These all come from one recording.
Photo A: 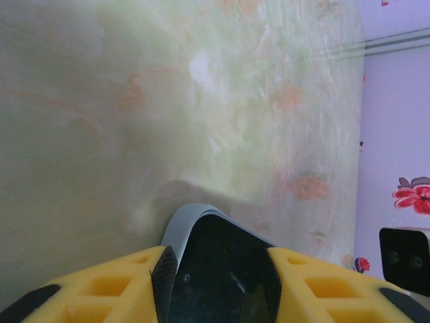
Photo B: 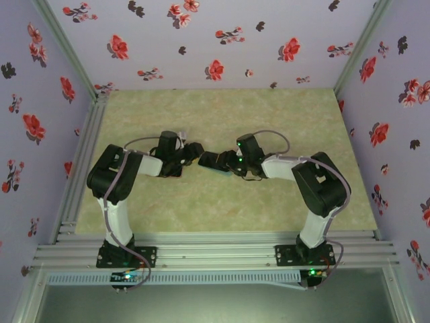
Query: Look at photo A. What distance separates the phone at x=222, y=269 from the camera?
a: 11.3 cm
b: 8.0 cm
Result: a
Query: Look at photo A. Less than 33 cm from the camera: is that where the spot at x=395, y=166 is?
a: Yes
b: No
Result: b
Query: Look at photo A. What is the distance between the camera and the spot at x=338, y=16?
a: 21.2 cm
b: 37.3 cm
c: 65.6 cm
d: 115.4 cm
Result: b
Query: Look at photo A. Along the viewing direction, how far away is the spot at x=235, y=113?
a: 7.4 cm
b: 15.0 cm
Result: b
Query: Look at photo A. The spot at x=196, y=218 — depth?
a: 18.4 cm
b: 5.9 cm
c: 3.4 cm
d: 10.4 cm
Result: d
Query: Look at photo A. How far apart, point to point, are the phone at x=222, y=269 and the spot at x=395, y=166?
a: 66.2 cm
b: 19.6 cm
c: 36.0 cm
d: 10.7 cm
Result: a
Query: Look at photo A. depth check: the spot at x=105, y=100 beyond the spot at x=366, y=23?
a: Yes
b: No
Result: b
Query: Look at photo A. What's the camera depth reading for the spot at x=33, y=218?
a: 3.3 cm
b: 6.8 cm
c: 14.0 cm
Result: b
